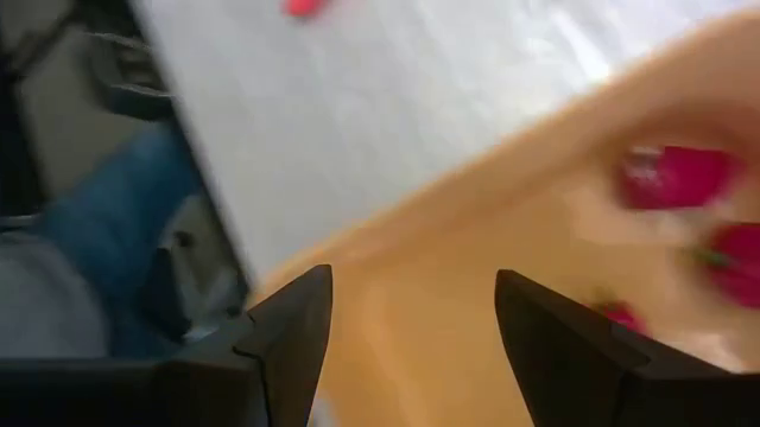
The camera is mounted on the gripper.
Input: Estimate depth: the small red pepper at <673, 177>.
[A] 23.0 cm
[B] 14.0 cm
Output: [B]
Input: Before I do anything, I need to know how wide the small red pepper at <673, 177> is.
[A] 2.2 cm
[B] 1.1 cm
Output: [A]
